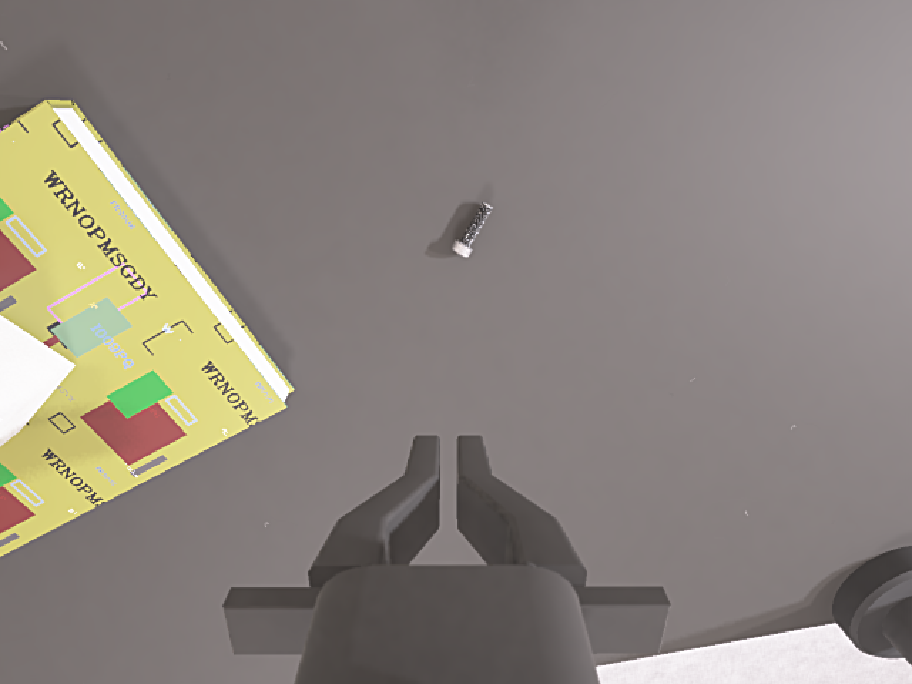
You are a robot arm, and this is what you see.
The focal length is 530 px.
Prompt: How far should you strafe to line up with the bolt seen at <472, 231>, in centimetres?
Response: 1.1cm right.

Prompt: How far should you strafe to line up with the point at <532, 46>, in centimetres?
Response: 3.6cm right.

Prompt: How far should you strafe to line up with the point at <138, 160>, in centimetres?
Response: 13.5cm left.

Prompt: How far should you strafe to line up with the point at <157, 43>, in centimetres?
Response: 11.7cm left.

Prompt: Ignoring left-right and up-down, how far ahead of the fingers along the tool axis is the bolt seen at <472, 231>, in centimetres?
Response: 9.7cm.

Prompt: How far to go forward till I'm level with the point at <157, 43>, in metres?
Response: 0.097m.

